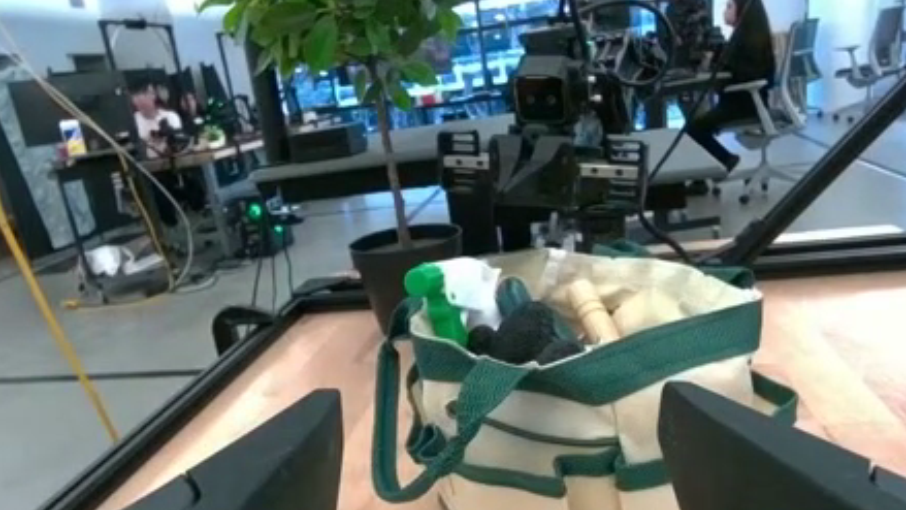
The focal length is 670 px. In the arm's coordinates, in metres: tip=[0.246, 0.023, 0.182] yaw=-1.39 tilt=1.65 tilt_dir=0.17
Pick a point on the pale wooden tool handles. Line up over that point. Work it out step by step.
Pale wooden tool handles: pixel (595, 312)
Where the gripper would land: below the image
Offset right in the image: about 0.068 m
Offset up in the image: about 0.243 m
Image right, in the arm's axes = (cos(yaw), sin(yaw)) = (cos(-1.39), sin(-1.39)) = (0.180, -0.984)
Image up, in the arm's axes = (-sin(yaw), cos(yaw)) = (0.984, 0.180)
Move = offset right * image right + offset up * image up = 0.068 * (0.180, -0.984) + 0.243 * (0.984, 0.180) = (0.251, -0.023) m
Target = tip + move = (0.246, 0.023) + (0.251, -0.023) = (0.497, 0.000) m
Distance to move = sqrt(0.251^2 + (-0.023)^2) = 0.252 m
Lined up before the move (within 0.02 m)? 0.252 >= 0.02, so no
